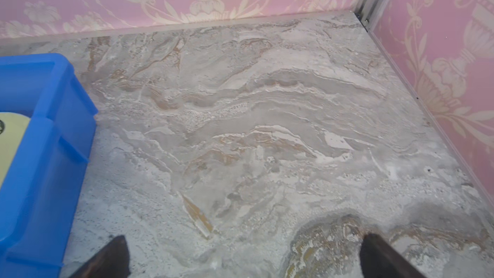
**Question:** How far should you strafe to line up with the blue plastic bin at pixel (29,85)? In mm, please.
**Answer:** Left: 227 millimeters.

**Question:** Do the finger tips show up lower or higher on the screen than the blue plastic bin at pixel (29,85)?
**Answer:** Lower.

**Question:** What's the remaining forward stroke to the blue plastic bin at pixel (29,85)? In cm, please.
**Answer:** ~17.2 centimeters.

